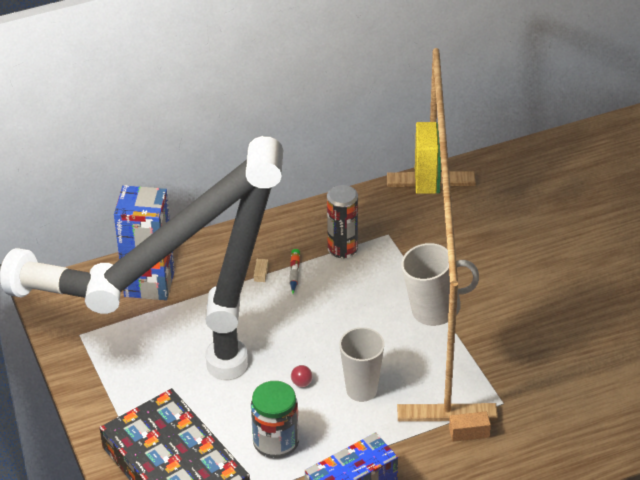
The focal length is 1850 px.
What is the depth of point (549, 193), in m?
3.357
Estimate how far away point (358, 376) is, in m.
2.955
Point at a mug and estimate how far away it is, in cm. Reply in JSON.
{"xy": [432, 282], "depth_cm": 281.3}
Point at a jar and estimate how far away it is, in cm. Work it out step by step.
Position in the image: (275, 419)
Edges: (275, 380), (275, 457)
Size in the image = 457 - 380 = 77 px
Real size ~ 12.5 cm
Distance from the camera = focal length * real size / size in the image = 1850 * 12.5 / 77 = 300.3 cm
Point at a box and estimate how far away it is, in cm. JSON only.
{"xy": [136, 226], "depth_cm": 306.0}
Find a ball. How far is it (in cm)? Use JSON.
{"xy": [301, 375], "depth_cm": 300.7}
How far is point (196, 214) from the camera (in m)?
2.761
